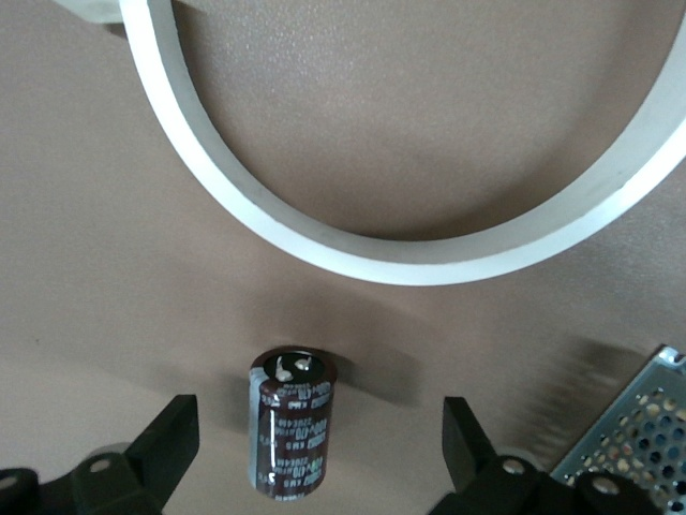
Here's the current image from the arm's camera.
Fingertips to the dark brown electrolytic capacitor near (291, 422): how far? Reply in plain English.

The dark brown electrolytic capacitor near (291, 422) is located 3.0 cm from the end effector's fingertips.

